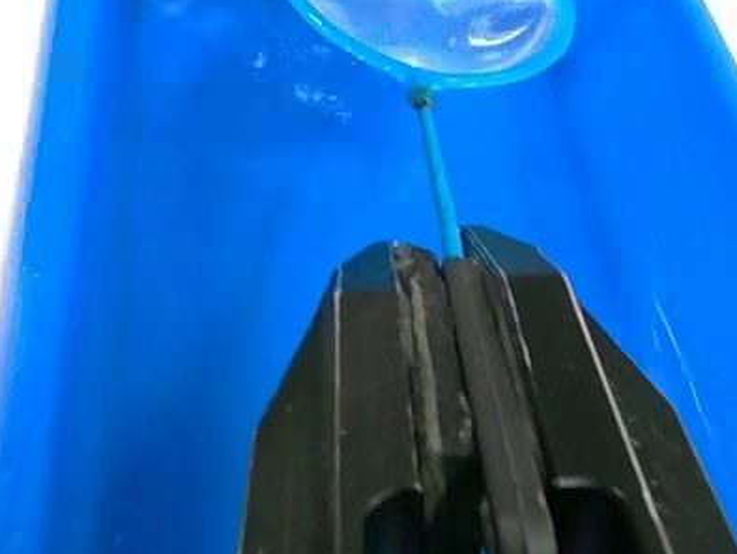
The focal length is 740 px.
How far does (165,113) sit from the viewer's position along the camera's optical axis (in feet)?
0.719

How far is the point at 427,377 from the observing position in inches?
2.57

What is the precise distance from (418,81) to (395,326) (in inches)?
4.30

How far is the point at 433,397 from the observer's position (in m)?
0.064

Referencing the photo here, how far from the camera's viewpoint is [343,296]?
7.3 cm

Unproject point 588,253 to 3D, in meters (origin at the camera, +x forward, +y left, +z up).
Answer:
(0.241, -0.073, 0.008)

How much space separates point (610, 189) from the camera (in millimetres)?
246

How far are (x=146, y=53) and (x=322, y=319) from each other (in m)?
0.184

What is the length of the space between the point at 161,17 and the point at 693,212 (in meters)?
0.178

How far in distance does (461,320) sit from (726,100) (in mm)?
178

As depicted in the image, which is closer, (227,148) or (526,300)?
(526,300)

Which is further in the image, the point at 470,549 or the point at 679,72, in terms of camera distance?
the point at 679,72

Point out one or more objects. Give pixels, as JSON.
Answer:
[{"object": "net", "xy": [391, 12]}]

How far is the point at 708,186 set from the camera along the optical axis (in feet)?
0.699

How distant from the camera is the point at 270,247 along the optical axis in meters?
0.206

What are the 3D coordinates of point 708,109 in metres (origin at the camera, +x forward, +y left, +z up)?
(0.214, -0.102, 0.050)

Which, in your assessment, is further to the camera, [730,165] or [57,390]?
[730,165]

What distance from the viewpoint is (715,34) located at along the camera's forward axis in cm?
21.8
